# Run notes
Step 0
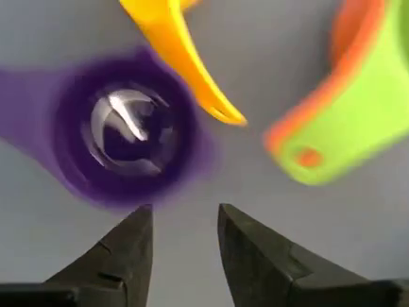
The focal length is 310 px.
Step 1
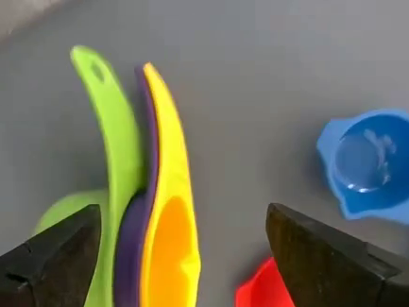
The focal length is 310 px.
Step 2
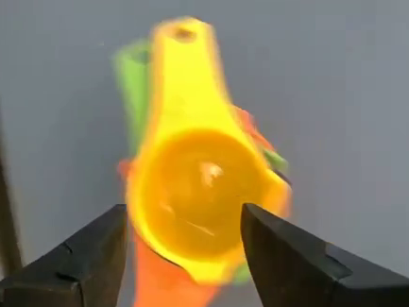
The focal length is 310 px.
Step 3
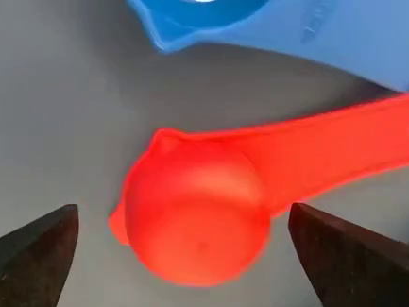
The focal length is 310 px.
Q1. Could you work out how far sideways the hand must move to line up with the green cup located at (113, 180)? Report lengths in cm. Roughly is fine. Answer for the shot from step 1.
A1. left: 3 centimetres

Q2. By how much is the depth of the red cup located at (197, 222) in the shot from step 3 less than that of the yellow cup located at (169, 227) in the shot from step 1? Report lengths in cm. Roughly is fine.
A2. 3 centimetres

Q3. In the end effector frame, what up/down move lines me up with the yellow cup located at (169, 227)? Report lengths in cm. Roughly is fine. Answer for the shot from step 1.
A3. down: 2 centimetres

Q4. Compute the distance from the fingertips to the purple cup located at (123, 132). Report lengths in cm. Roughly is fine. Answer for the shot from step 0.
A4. 11 centimetres

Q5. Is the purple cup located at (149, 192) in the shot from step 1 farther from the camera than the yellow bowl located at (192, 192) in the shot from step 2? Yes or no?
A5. no

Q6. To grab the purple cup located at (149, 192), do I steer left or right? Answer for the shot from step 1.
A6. left

